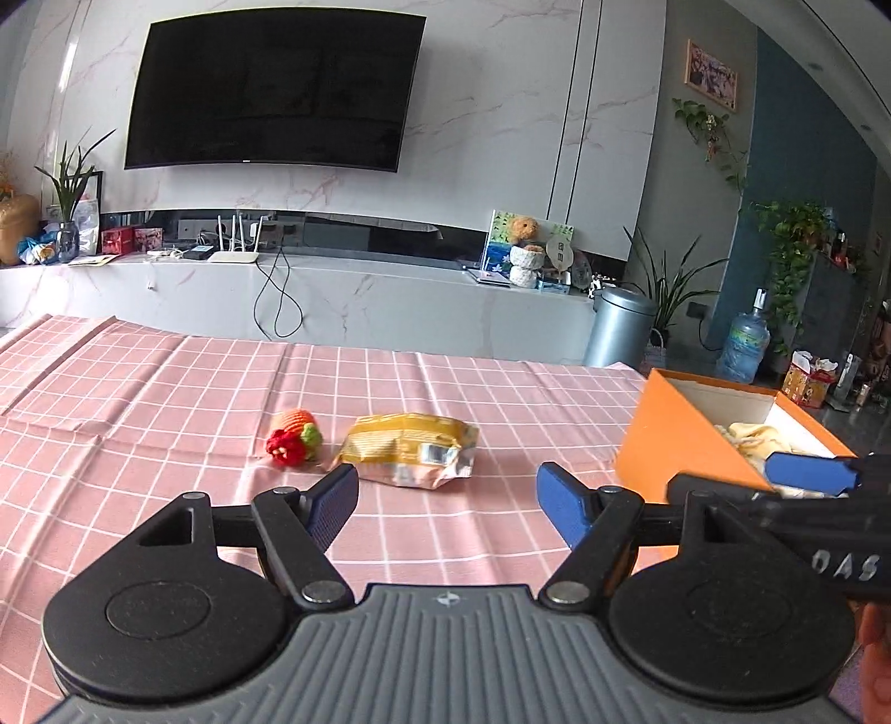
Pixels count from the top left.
1. Starting from the middle of the photo, should the arm slide right or left to avoid the metal bin @ 617,329?
Left.
2. For the part of the metal bin @ 617,329 to be kept by the crop, which half of the frame should be trimmed off, left or right?
Left.
